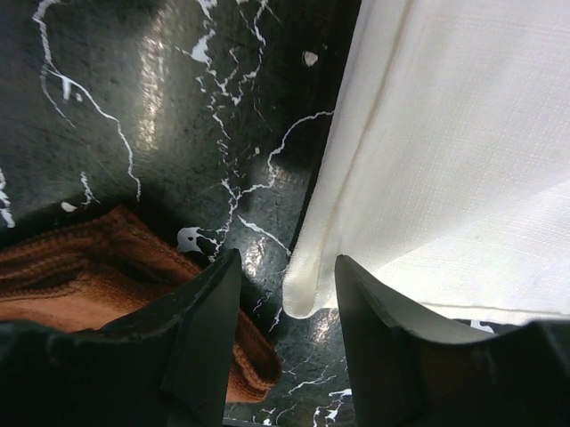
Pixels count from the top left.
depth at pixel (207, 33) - 11 centimeters.
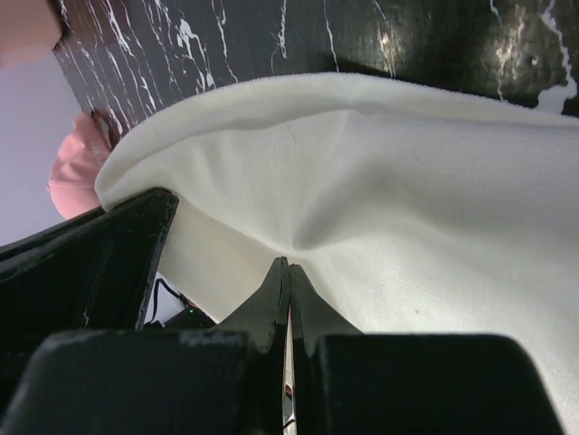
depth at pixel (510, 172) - 10 centimeters.
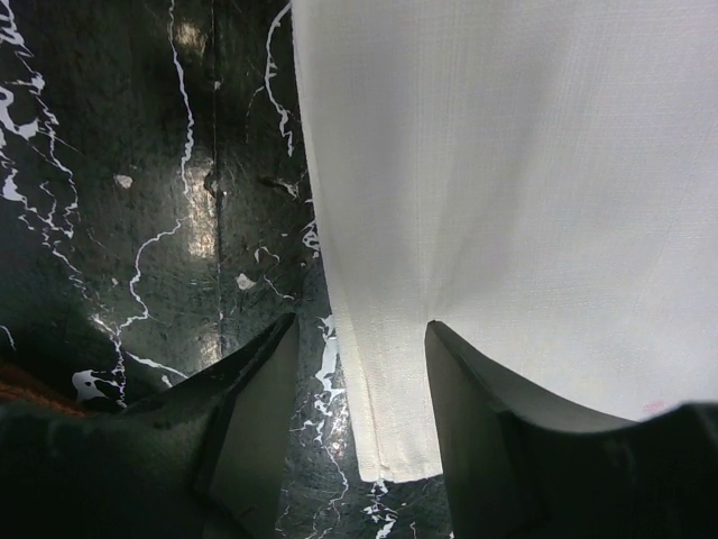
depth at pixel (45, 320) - 16 centimeters.
